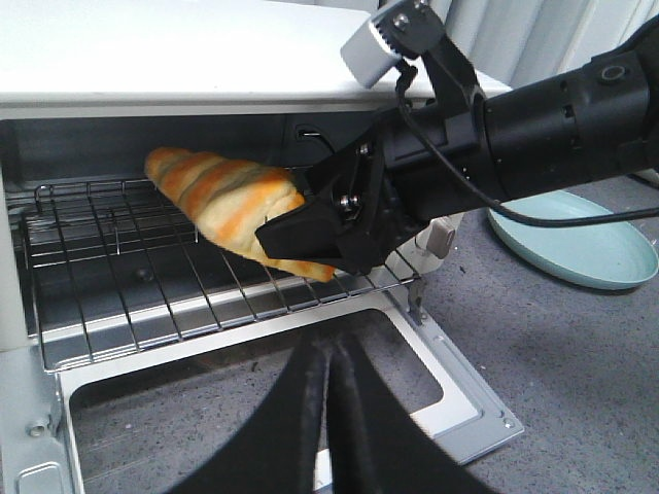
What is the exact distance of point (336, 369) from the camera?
93mm

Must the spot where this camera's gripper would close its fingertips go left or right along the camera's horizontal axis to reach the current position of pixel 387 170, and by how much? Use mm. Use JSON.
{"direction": "right", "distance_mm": 31}

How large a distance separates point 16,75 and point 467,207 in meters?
0.218

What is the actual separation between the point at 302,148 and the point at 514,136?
295mm

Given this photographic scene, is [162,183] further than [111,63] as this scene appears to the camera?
Yes

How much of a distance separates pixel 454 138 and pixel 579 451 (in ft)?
0.851

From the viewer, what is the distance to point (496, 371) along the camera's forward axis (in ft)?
1.348

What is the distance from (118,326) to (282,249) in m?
0.117

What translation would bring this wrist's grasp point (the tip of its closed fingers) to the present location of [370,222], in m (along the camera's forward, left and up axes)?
(0.141, -0.021, 0.035)

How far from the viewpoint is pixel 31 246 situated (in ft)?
1.233

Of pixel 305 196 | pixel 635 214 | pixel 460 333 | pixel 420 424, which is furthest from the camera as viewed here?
pixel 460 333

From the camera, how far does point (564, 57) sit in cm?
83.0

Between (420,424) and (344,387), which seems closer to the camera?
(344,387)

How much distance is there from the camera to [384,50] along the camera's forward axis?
9.57 inches

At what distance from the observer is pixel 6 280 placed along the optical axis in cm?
26.7

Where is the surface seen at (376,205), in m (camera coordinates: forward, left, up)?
(0.258, -0.024, 0.011)

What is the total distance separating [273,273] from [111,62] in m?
0.199

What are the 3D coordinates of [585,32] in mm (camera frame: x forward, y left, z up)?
(816, -406, 309)

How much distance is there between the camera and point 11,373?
0.285m

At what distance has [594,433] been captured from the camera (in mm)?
378

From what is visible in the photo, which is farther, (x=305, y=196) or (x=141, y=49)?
(x=305, y=196)

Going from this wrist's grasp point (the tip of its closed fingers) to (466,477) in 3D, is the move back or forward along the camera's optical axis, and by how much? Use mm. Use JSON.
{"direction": "back", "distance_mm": 53}

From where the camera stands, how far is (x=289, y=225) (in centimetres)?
29.9

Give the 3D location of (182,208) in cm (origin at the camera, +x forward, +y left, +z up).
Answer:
(34.5, 10.0, 1.2)

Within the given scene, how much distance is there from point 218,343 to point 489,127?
21.4 centimetres

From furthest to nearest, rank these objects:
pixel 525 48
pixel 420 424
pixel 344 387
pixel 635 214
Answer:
pixel 525 48, pixel 420 424, pixel 635 214, pixel 344 387

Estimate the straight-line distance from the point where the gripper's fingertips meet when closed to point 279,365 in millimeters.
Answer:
267
